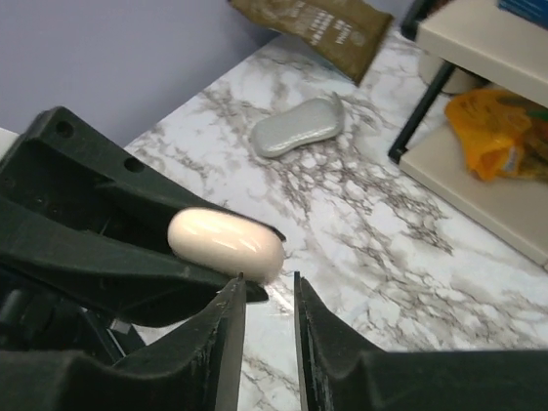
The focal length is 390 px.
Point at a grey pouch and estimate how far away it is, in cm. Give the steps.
Position in the image: (316, 121)
Opposite edges: (251, 142), (343, 110)
Apparent span = √((343 - 251)² + (142 - 110)²) = 97 px
True span ≈ 16.2 cm
Depth = focal length × true span / apparent span = 390 × 16.2 / 97 = 65.1 cm
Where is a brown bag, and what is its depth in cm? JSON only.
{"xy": [346, 29], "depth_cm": 67.0}
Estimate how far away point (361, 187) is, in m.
0.578
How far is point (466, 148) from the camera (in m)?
0.504
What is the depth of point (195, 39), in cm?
71.5
